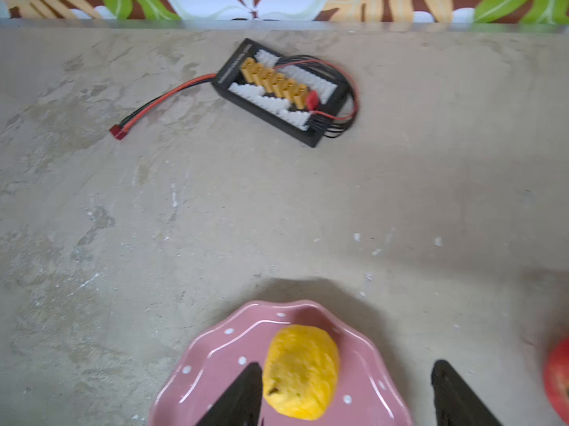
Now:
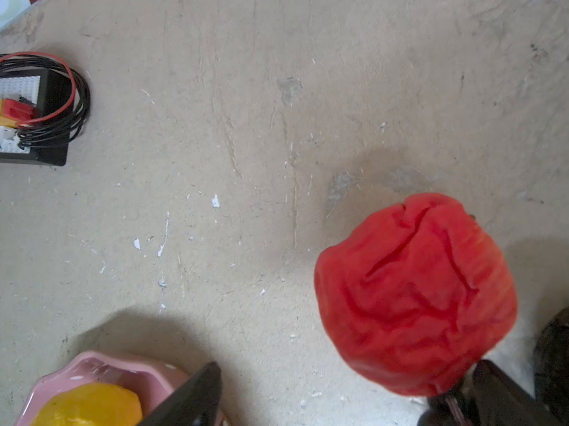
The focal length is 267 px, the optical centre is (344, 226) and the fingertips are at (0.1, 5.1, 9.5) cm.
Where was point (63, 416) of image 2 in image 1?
[318, 347]
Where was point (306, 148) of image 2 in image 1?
[525, 243]
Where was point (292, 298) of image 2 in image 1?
[480, 344]
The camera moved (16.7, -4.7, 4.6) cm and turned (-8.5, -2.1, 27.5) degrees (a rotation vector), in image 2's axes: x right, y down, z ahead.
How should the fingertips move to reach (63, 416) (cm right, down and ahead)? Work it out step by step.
Match in image 1: (318, 347)
Lens distortion: small
Corrected for the turn = (318, 347) rotated by (8.5, 2.1, -27.5) degrees = (375, 300)
Shift in x = 375 - 63 = 312 px
Pixels from centre = 375 - 344 = 31 px
Depth = (focal length * move right - pixels from centre * move ahead) / shift = (267 * 16.7 - 31 * 4.6) / 312 = (4458.9 - 142.6) / 312 = 4316.3 / 312 = 13.8 cm
Right of the camera ~ -14.6 cm
Down from the camera ~ 9.2 cm
Offset = (right, down, depth) - fingertips = (-14.6, 9.2, 13.8) - (0.1, 5.1, 9.5) = (-14.7, 4.1, 4.3) cm
If I closed now, would that point be between the fingertips? no
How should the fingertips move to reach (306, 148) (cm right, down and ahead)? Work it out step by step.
Match in image 1: (525, 243)
Lens distortion: small
Corrected for the turn = (525, 243) rotated by (8.5, 2.1, -27.5) degrees = (521, 112)
Shift in x = 521 - 306 = 215 px
Pixels from centre = 521 - 344 = 177 px
Depth = (focal length * move right - pixels from centre * move ahead) / shift = (267 * 16.7 - 177 * 4.6) / 215 = (4458.9 - 814.2) / 215 = 3644.7 / 215 = 17.0 cm
Right of the camera ~ -2.4 cm
Down from the camera ~ -4.7 cm
Offset = (right, down, depth) - fingertips = (-2.4, -4.7, 17.0) - (0.1, 5.1, 9.5) = (-2.5, -9.8, 7.5) cm
If I closed now, would that point be between the fingertips? no
